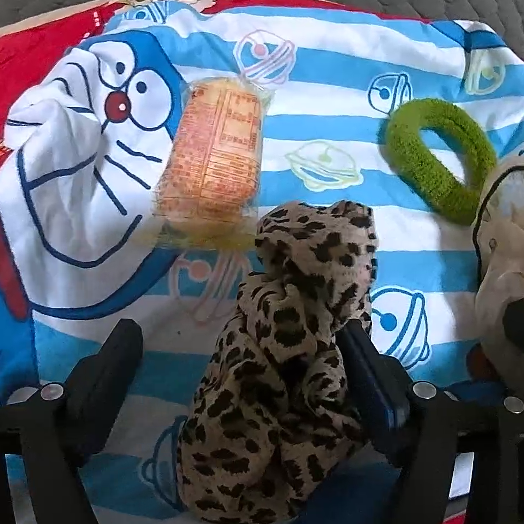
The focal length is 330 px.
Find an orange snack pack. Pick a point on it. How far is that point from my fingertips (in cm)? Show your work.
Where the fingertips would meet: pixel (241, 323), depth ≈ 13.1 cm
Orange snack pack: pixel (214, 159), depth ≈ 13.5 cm
Forward = object depth − fingertip depth = 13.5 − 13.1 = 0.4 cm
Right of the fingertips ≈ -1.1 cm
Down from the fingertips ≈ -6.7 cm
Distance = √(forward² + right² + down²) = √(0.4² + (-1.1)² + (-6.7)²) = 6.8 cm
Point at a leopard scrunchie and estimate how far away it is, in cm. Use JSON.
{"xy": [290, 352], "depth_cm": 8.2}
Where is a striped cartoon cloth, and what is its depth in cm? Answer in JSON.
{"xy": [354, 47], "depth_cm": 16.7}
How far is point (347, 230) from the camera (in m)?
0.09
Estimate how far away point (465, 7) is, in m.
0.32
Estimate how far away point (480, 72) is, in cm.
16.0
